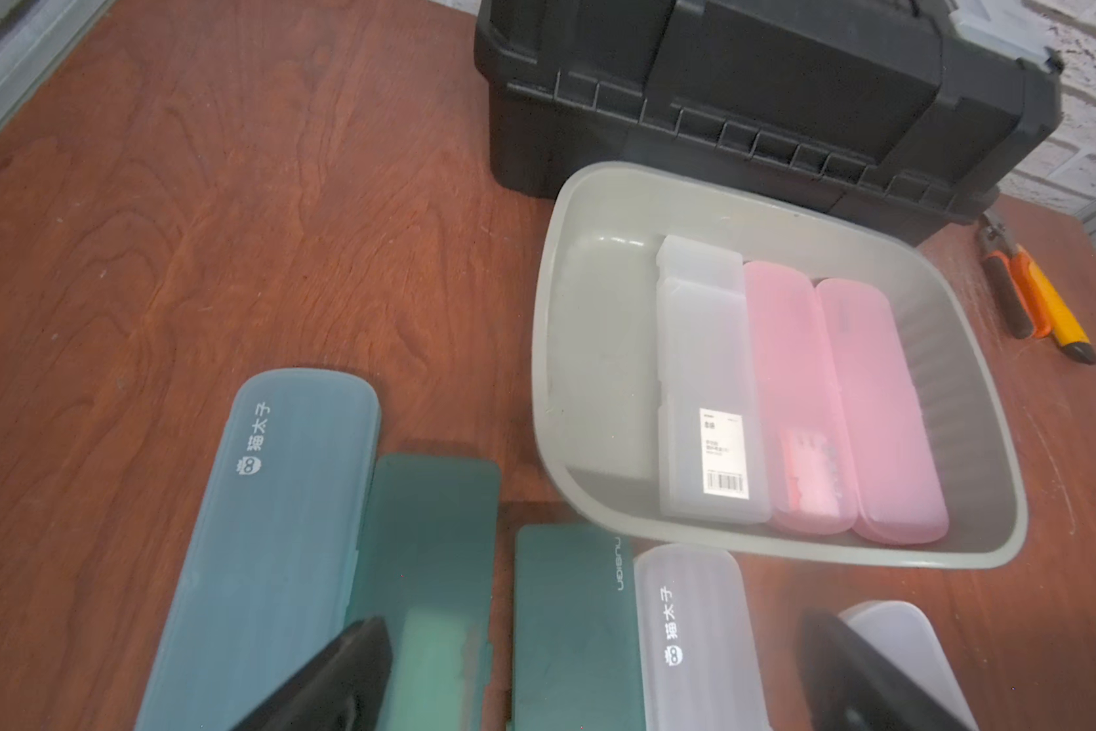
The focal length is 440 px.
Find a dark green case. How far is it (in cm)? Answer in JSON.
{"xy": [578, 712], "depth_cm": 22.1}
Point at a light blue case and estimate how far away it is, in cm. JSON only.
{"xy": [267, 567], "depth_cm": 22.0}
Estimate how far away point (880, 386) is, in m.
0.360
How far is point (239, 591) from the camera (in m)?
0.214
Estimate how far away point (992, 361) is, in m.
0.452
